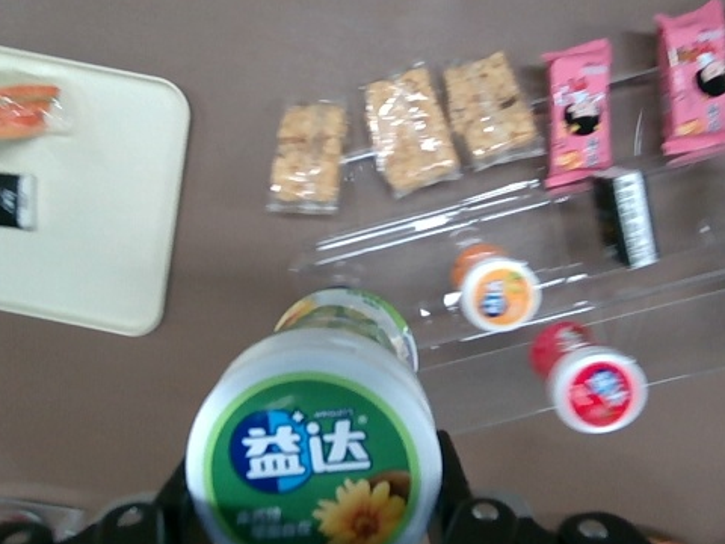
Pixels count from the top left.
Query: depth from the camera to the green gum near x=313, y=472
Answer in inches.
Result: The green gum near x=313, y=472 sits about 4.8 in away.
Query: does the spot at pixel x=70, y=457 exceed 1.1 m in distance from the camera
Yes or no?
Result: no
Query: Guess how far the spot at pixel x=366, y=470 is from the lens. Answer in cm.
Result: It's about 12.2 cm away.
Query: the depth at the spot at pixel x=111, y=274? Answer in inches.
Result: I'd say 23.9 in.
